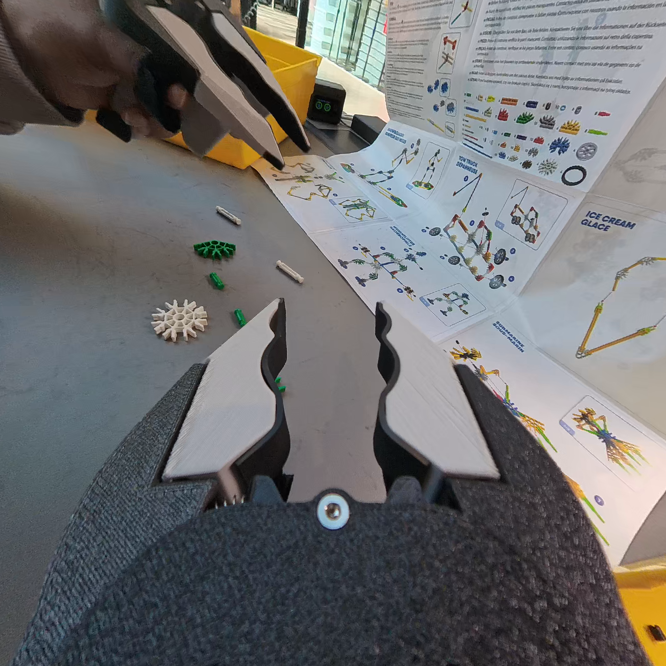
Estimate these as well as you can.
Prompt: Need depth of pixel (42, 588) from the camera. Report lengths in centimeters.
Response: Depth: 12.1 centimeters.

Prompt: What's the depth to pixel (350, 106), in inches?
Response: 132.7 inches.

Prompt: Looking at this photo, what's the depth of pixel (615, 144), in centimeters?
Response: Roughly 22.3 centimeters.

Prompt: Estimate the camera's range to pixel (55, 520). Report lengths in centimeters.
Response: It's roughly 13.5 centimeters from the lens.

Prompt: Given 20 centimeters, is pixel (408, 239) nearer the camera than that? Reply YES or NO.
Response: NO.

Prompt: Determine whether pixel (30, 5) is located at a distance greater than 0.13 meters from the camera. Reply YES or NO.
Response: YES.

